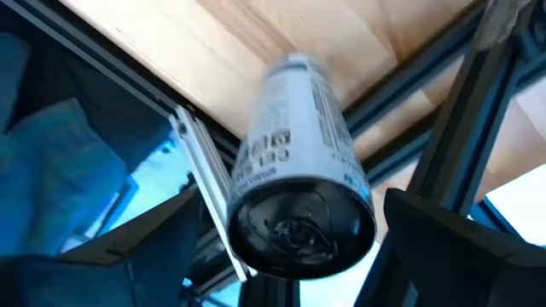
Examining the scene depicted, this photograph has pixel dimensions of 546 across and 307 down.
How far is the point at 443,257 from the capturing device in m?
0.079

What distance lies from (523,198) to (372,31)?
0.742 feet

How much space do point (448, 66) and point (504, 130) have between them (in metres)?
0.089

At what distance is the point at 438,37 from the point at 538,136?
0.425ft

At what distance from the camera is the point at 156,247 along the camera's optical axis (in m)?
0.070

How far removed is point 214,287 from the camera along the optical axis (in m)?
0.363

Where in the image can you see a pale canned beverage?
(298, 170)

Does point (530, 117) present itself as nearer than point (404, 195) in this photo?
No

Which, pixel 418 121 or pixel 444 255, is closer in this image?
pixel 444 255

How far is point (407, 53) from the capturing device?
0.207 m

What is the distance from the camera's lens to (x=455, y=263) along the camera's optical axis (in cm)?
7.5

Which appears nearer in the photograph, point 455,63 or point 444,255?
point 444,255

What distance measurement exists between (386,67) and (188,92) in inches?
6.54

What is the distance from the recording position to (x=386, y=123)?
0.239 metres

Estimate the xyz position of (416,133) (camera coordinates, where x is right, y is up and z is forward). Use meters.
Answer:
(0.121, 0.017, 0.231)

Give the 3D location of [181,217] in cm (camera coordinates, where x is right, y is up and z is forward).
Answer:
(-2.7, -1.9, 8.4)

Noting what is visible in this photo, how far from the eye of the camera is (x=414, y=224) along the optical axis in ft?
0.304

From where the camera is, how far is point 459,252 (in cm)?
7.3
